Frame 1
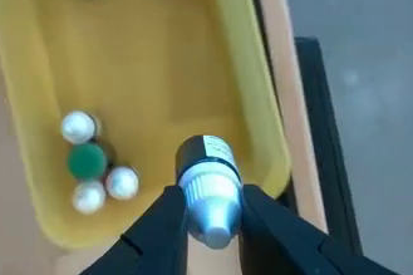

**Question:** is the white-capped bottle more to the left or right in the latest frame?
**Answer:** left

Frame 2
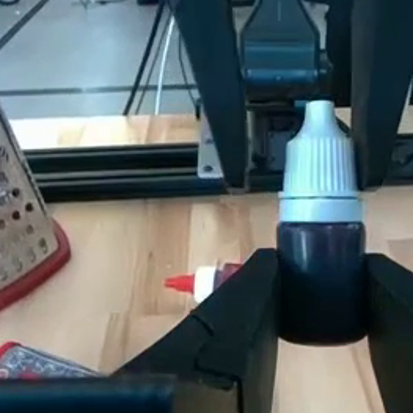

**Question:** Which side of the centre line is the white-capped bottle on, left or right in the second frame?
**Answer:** right

